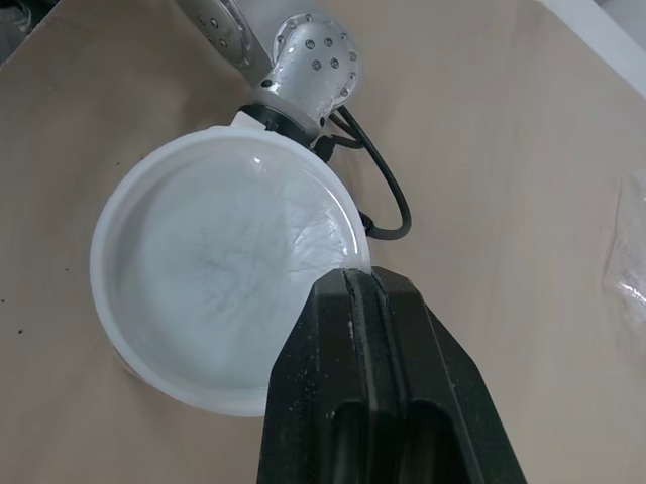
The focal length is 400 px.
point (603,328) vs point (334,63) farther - point (603,328)
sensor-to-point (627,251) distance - 430 mm
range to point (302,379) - 61 mm
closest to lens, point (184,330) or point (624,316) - point (184,330)
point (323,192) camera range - 107 mm
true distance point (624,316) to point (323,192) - 454 mm
